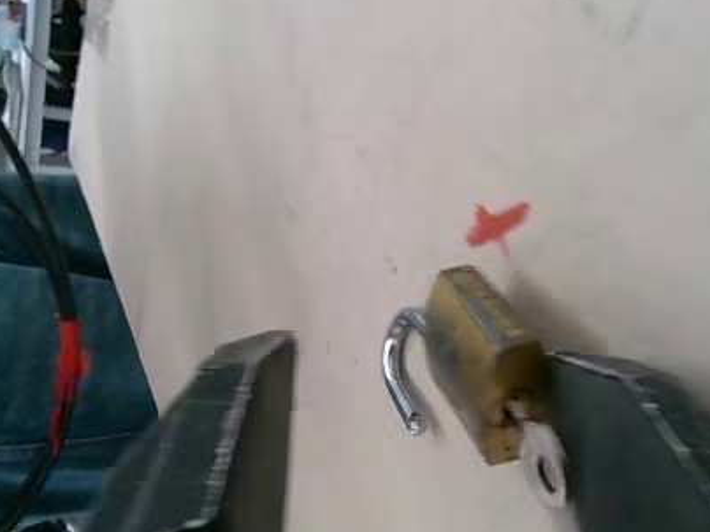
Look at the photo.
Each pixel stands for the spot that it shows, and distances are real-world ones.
[request] How far are pixel [693, 401] and pixel [215, 478] from each other?
[reply] about 2.1 in
[request] is there a small silvery key here
Write 1 for yes and 0 for no.
[reply] 1
[request] Quick check: how far is pixel [445, 392] from pixel [524, 239]?
[reply] about 1.1 in
[request] Does the photo show a thin silver shackle? Write 1 for yes and 0 for no.
[reply] 1
